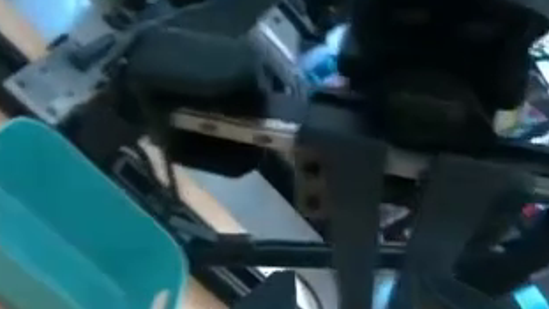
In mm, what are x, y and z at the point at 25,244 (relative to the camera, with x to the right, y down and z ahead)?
(-168, 62, 390)

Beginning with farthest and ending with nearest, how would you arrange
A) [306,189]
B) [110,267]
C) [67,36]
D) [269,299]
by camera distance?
[67,36], [110,267], [306,189], [269,299]

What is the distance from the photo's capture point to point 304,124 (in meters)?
0.177

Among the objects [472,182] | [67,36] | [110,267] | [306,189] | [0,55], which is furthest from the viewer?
[67,36]

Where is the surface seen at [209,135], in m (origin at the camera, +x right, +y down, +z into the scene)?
(-0.025, -0.007, 0.221)

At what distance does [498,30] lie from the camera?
6.17 inches

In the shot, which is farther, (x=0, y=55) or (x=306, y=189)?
(x=0, y=55)

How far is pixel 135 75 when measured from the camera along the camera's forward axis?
7.40 inches

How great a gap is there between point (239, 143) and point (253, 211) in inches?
22.84

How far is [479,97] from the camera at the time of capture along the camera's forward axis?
0.179 metres

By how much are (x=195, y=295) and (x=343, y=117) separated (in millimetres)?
382

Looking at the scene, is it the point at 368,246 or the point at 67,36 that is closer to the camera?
the point at 368,246

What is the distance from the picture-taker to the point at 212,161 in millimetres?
229

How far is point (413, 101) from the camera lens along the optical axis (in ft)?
0.581

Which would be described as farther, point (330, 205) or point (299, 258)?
point (299, 258)

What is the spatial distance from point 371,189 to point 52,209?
308 millimetres

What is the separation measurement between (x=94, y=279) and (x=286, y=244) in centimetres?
18.9

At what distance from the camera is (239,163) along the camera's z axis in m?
0.228

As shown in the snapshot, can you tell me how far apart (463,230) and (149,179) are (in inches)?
16.59

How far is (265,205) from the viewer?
0.855 m

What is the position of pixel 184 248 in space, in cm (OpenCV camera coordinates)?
(-8.4, 8.8, 53.6)

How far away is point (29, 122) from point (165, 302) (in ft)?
0.485

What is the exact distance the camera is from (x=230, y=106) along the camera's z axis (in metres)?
0.201
